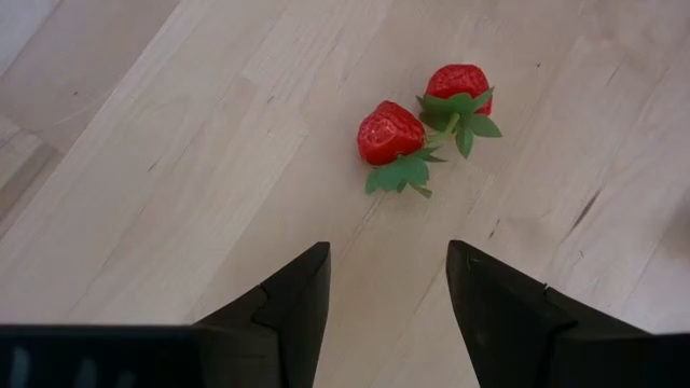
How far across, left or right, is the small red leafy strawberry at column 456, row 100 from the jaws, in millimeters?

Right: 38 mm.

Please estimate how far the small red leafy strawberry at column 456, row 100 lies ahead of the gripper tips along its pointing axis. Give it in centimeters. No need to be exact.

6 cm.

